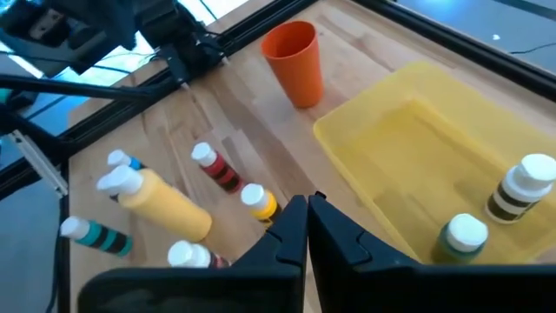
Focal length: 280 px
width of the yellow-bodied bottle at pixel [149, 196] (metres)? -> 0.046
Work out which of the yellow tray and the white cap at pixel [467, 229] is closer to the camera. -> white cap
